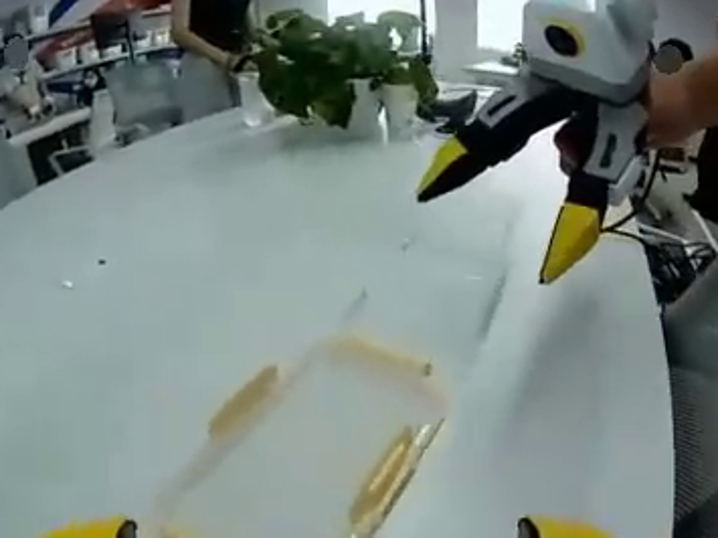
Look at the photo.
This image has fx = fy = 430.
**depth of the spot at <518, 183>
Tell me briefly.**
It's 0.623 m away.

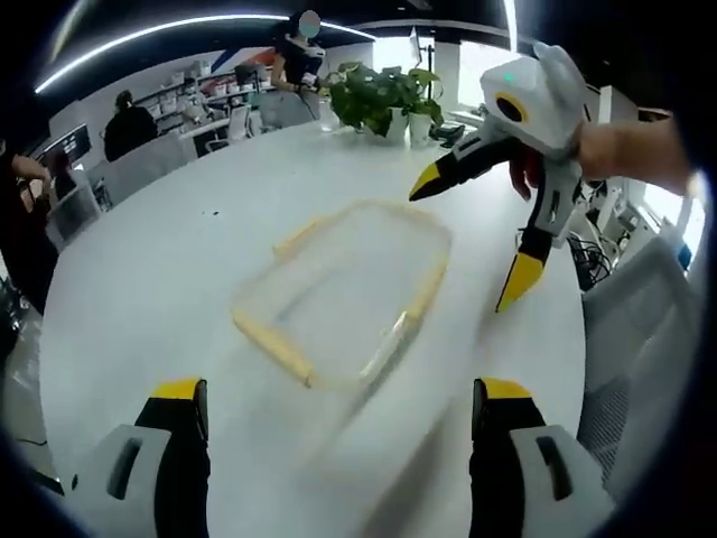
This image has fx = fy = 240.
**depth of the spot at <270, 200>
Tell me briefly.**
It's 0.386 m away.

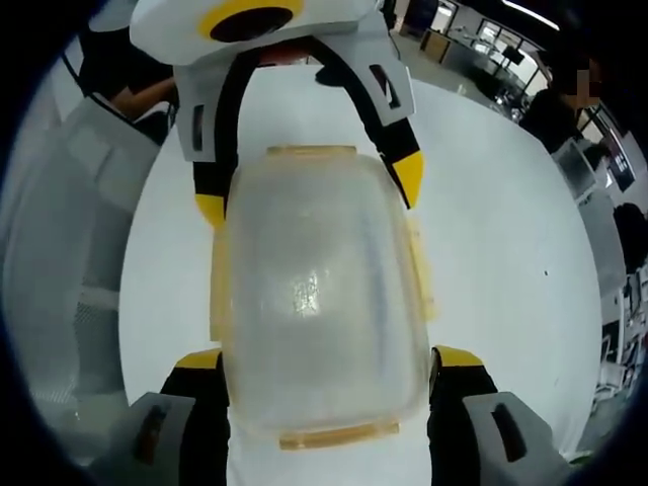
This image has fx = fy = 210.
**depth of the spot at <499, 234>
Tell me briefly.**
It's 0.221 m away.

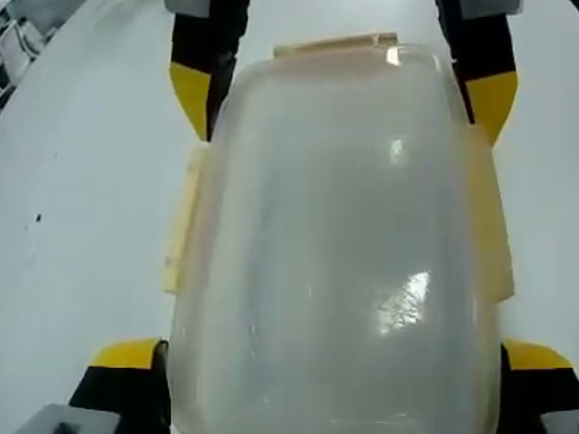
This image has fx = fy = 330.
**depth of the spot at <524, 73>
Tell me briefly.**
It's 0.179 m away.

